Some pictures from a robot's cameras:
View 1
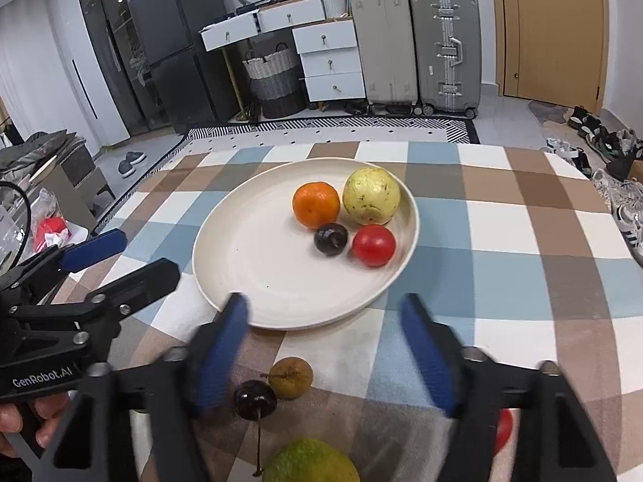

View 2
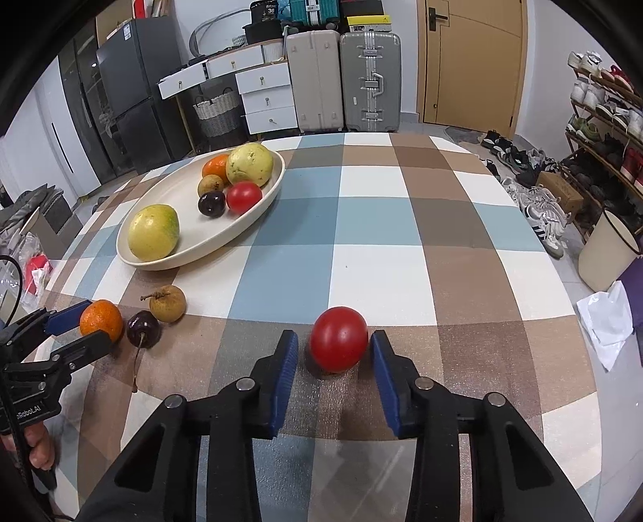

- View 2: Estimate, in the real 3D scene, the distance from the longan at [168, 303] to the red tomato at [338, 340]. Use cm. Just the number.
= 12.7
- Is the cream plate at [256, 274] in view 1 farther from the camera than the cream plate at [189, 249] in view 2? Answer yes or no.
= Yes
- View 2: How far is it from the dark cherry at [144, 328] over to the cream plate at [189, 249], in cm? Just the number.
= 7.2
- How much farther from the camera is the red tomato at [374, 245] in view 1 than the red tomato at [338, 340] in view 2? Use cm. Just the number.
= 10.4
